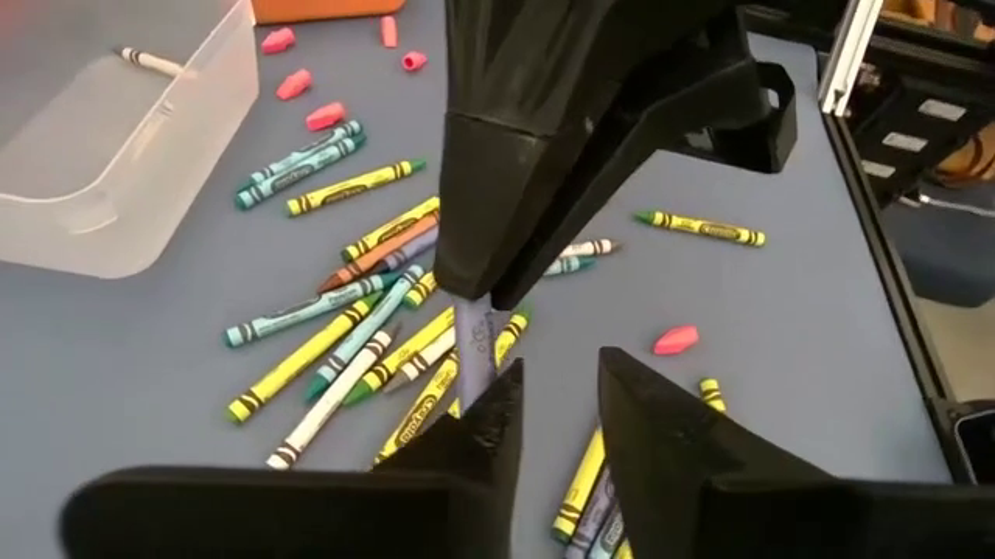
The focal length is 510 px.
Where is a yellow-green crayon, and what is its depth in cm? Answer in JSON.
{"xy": [243, 406], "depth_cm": 22.0}
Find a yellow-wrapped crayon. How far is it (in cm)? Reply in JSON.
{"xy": [401, 222], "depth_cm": 28.9}
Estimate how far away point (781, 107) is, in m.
0.148
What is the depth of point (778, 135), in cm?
15.2
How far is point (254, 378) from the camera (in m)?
0.233
